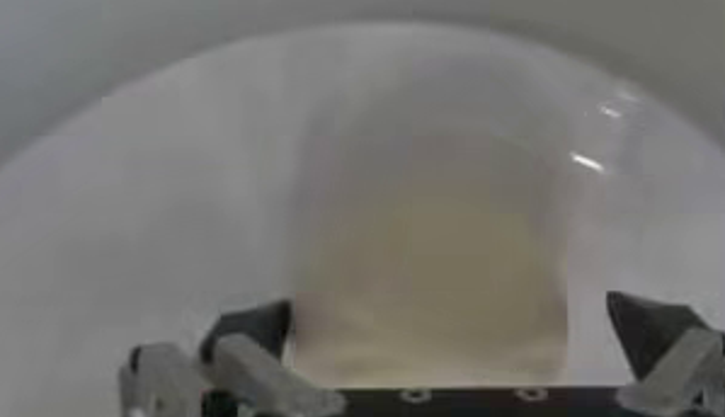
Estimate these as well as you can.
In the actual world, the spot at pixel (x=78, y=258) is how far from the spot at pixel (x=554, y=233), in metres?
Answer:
0.136 m
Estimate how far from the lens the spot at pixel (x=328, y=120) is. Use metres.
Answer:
0.222 m
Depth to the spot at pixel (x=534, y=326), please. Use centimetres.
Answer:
26.0 cm
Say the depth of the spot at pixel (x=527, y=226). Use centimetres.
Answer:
24.0 cm
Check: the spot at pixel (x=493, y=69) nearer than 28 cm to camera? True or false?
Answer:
true
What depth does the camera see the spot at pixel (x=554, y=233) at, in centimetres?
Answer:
24.2 cm
